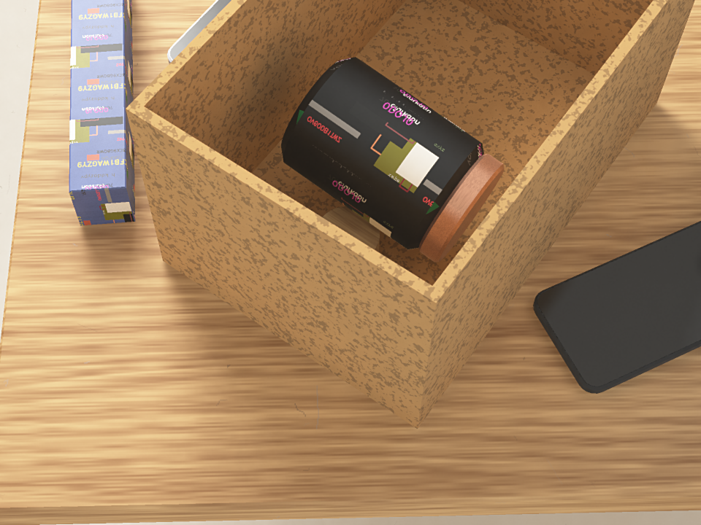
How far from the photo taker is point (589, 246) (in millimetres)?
851

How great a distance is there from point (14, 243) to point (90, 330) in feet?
0.276

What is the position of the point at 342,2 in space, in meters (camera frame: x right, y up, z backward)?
(-0.005, 0.170, -0.848)

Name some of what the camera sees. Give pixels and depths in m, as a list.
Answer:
- jar (389, 157): 0.760 m

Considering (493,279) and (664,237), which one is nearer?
(493,279)

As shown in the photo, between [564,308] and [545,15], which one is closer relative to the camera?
[564,308]

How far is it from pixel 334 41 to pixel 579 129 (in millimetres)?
223

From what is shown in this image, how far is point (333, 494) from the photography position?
76.8 centimetres

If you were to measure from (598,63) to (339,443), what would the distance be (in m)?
0.329

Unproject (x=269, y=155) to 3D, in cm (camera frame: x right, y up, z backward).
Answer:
(-5.5, 7.3, -87.9)

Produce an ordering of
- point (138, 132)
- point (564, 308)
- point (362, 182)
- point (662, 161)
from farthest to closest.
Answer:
1. point (662, 161)
2. point (564, 308)
3. point (362, 182)
4. point (138, 132)

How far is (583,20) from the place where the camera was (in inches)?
34.60

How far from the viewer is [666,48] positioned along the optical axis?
2.680ft

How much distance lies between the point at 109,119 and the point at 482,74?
26.3 cm

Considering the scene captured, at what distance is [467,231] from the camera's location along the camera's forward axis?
0.852 meters

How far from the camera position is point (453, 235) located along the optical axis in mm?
765

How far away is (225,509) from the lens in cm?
76.9

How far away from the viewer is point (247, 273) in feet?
2.516
